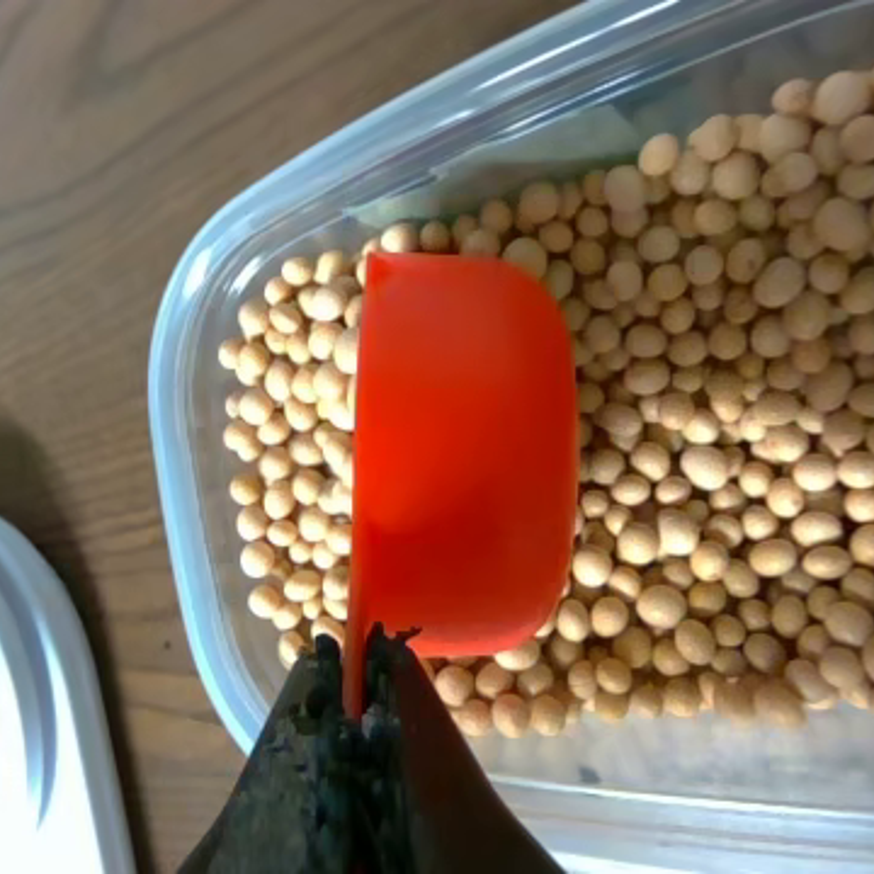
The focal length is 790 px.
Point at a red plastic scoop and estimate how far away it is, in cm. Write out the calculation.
Pixel: (464, 428)
Edges: (458, 653), (472, 257)
Size in pixels = sqrt((472 - 458)**2 + (653 - 257)**2) = 396 px
True size ~ 5.8 cm
Distance from the camera = focal length * true size / size in pixels = 790 * 5.8 / 396 = 11.6 cm
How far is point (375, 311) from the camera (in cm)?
11.4
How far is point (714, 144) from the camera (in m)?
0.12
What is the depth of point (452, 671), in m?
0.14
